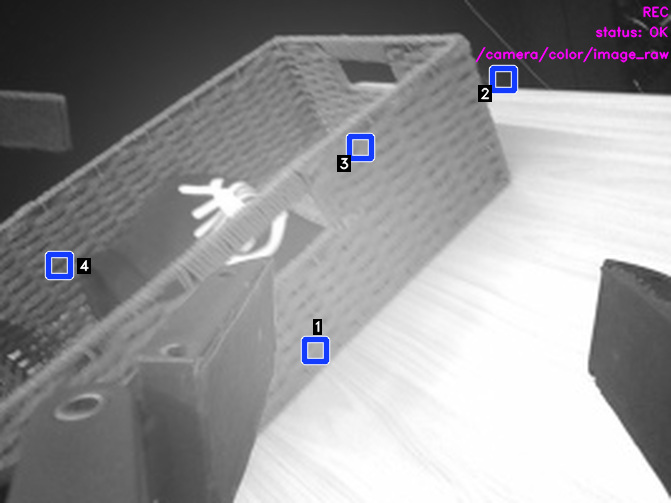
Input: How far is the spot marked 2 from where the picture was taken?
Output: roughly 61.4 inches
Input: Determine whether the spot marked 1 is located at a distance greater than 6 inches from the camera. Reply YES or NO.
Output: YES
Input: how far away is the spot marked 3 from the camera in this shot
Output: roughly 13.0 inches
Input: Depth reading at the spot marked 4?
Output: roughly 19.3 inches
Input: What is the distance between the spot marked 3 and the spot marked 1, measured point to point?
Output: roughly 5.1 inches
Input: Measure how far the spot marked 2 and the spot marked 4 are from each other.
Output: roughly 54.8 inches
